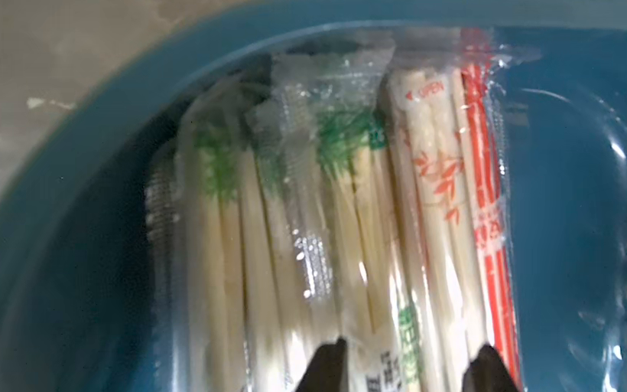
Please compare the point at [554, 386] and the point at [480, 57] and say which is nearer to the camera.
point at [480, 57]
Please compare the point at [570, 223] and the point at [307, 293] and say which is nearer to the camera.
point at [307, 293]
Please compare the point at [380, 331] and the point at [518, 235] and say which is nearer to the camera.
point at [380, 331]
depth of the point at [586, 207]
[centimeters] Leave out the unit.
14.5
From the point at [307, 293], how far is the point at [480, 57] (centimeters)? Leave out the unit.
6.1
